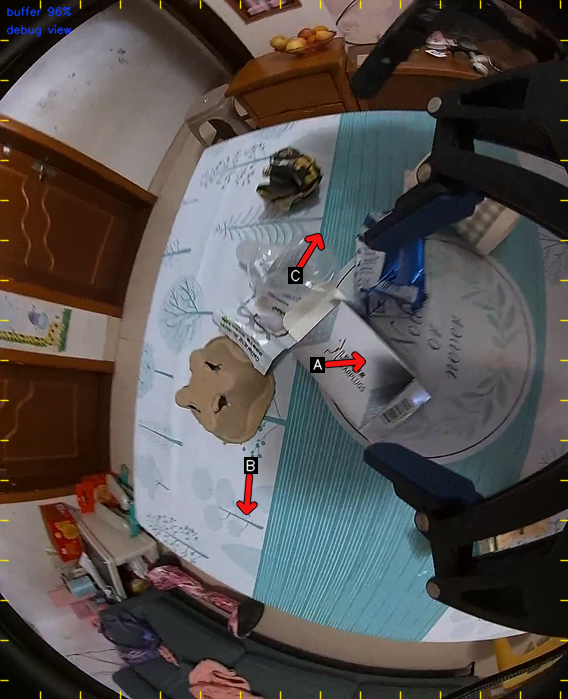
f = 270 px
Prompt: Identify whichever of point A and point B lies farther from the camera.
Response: point B

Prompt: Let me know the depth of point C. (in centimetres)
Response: 25.2 centimetres

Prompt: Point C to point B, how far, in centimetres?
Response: 30.0 centimetres

